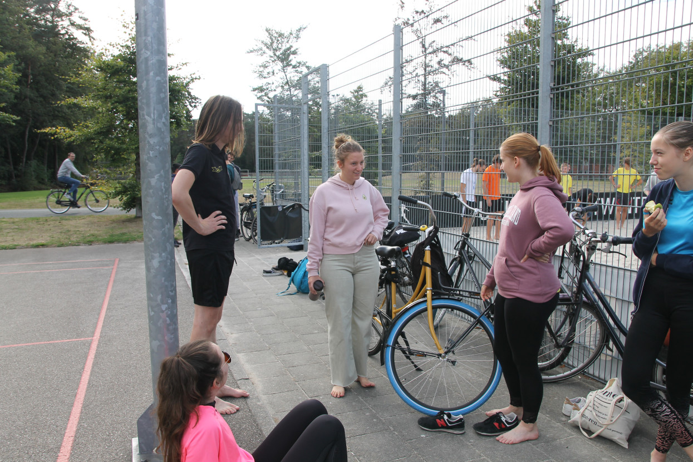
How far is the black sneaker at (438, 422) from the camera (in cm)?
298.2
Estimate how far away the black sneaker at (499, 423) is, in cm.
294.9
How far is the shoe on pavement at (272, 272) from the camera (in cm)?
767.6
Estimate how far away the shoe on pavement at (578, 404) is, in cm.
311.9
